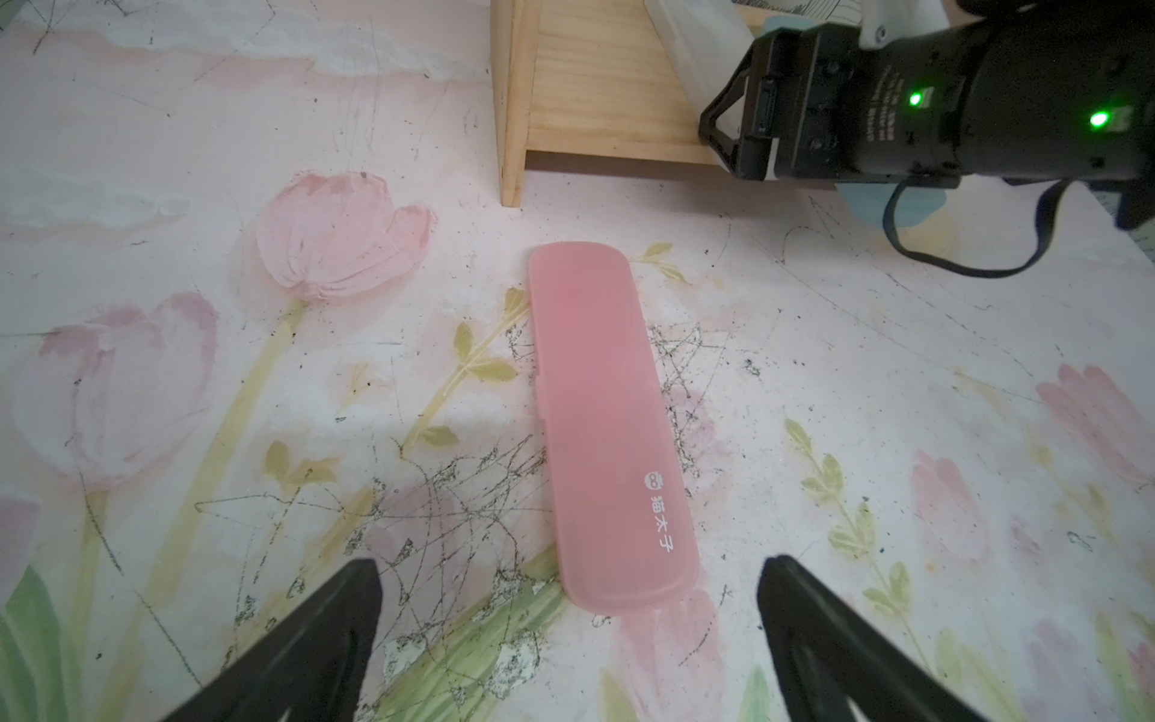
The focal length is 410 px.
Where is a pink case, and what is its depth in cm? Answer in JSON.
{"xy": [627, 547], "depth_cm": 20.8}
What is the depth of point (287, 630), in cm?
7.0
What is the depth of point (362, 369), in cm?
24.1
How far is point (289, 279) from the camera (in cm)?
25.7
